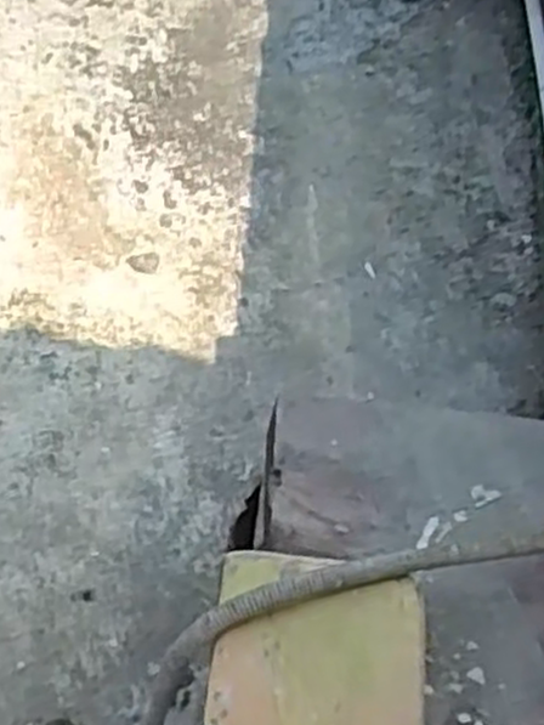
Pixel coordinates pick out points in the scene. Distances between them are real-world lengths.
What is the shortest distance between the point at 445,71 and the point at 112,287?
69.6 cm

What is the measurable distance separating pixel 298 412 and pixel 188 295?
544 millimetres

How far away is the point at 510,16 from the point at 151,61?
0.658 m

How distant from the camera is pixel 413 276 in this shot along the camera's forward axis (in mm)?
1441

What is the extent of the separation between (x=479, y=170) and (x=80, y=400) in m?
0.734

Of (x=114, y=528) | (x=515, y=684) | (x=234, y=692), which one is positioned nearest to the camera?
(x=234, y=692)

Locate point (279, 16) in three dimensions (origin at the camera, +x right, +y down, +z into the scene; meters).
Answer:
(0.012, -0.597, 1.669)

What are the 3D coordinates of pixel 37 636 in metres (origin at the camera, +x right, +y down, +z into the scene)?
(-0.282, 0.328, 1.143)

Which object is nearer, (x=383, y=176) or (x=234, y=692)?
(x=234, y=692)

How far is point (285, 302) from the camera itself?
4.569 feet

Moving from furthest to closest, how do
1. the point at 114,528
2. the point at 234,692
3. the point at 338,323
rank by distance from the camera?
the point at 338,323
the point at 114,528
the point at 234,692

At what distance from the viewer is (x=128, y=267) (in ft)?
4.558

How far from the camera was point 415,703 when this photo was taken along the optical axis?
2.258 ft

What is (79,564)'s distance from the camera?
46.61 inches

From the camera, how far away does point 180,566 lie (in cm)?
119.6

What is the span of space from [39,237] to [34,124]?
222 millimetres

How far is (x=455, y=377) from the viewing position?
136.4cm

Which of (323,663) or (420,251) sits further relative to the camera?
(420,251)

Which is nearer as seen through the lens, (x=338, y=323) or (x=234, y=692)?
(x=234, y=692)

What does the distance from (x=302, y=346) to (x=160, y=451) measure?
0.257 meters

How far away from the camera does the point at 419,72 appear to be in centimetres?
163.1

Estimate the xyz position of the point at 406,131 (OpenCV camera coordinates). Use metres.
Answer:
(0.215, -0.372, 1.572)

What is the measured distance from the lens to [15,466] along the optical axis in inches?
48.49
